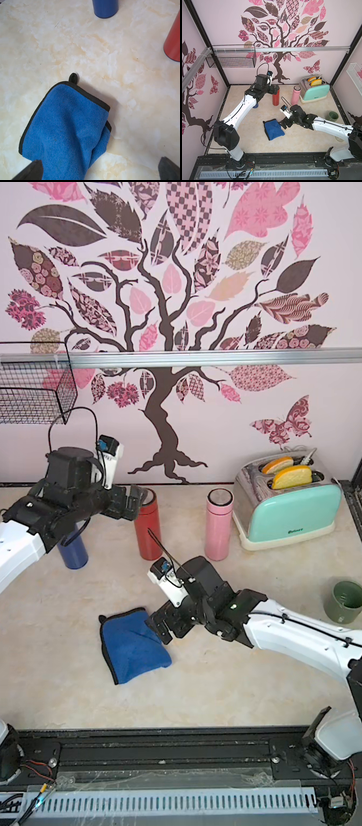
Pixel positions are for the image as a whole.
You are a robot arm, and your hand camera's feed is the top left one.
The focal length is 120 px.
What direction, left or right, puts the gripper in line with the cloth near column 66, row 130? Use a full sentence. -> Relative to my fingers, the cloth near column 66, row 130 is on my left.
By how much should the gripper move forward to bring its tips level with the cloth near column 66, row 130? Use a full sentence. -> Measured along the approach axis, the fingertips are short of the cloth near column 66, row 130 by 88 mm.
